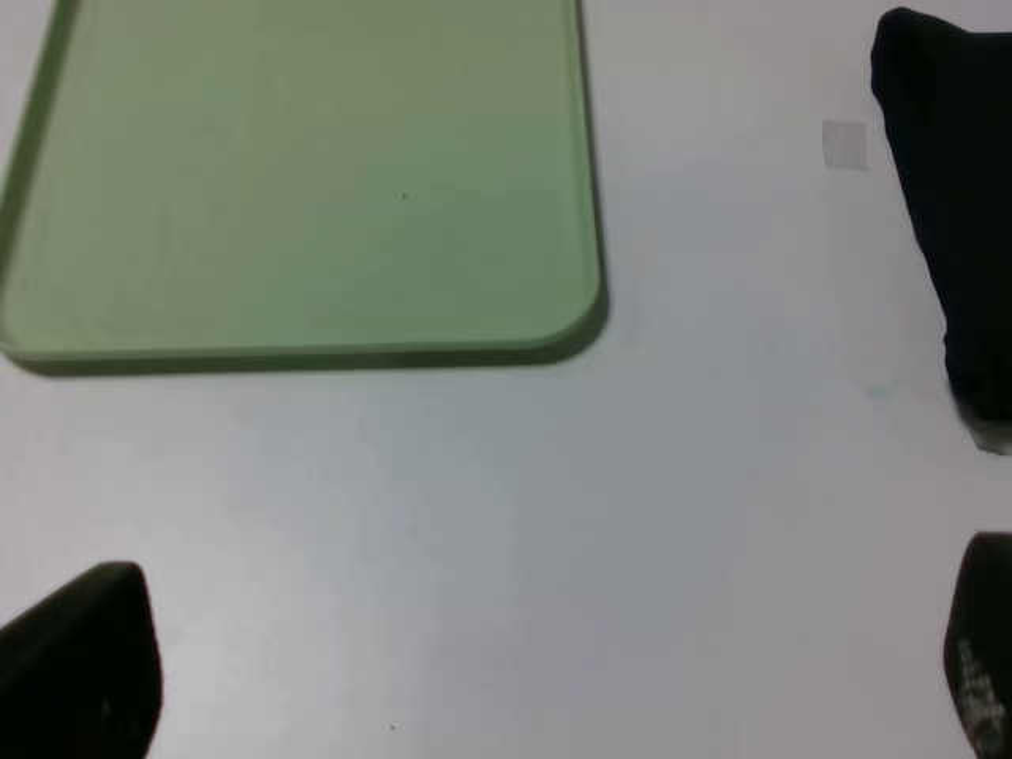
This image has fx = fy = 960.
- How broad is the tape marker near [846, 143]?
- 1.9 cm
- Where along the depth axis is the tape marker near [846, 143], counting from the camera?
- 45.2 cm
